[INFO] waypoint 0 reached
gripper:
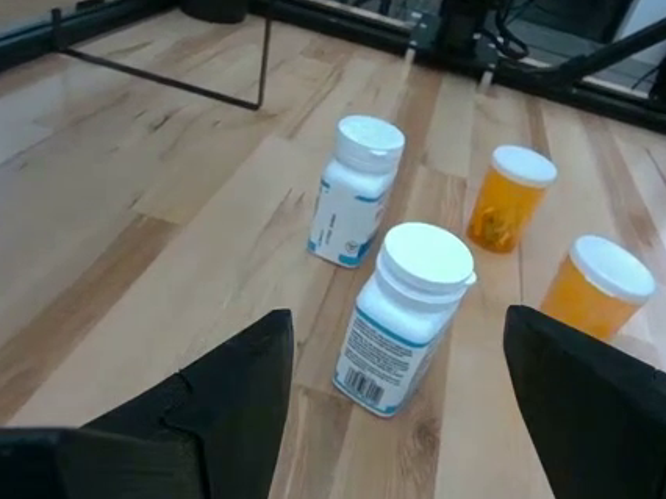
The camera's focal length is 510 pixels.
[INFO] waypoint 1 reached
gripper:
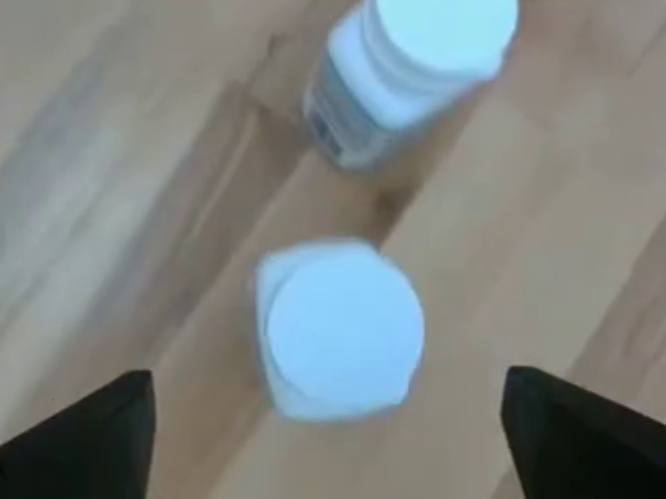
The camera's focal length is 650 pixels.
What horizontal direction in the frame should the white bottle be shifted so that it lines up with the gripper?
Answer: left
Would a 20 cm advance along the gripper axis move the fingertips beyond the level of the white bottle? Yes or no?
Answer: Yes.
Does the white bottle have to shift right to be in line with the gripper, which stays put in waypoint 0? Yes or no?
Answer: No.
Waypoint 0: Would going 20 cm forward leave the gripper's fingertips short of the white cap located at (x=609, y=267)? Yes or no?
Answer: No.
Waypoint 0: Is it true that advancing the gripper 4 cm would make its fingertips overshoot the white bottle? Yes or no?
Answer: No.
